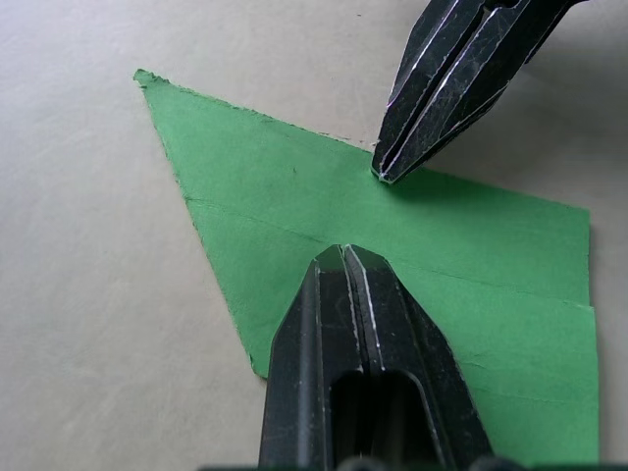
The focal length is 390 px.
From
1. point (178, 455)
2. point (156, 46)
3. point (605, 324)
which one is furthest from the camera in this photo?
point (156, 46)

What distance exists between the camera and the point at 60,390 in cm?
8.3

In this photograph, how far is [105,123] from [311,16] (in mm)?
84

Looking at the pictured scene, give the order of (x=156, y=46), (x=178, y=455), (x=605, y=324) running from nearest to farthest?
(x=178, y=455) → (x=605, y=324) → (x=156, y=46)

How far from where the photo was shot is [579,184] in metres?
0.120

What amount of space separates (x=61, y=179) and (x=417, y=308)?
98mm

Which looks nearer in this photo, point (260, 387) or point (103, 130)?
point (260, 387)

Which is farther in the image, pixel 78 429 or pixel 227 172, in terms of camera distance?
pixel 227 172

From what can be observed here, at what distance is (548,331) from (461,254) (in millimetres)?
29

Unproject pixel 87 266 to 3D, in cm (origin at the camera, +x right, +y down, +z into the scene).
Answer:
(-5.6, 0.8, 9.5)

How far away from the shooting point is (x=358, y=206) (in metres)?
0.112

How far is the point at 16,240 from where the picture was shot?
0.096m

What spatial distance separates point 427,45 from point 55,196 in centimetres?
10.9

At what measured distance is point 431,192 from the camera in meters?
0.117

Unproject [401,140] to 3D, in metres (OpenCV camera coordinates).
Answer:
(0.025, -0.026, 0.108)

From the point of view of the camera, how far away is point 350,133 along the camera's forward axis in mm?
121

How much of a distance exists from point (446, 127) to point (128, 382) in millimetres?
99

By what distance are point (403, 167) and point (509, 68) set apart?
3.6 centimetres

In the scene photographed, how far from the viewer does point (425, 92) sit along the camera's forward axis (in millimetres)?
105

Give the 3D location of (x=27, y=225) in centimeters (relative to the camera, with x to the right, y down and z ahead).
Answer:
(-7.4, -0.2, 9.8)

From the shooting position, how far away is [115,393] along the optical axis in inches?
3.32

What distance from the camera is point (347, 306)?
6.7 cm

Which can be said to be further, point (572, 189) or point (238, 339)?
point (572, 189)
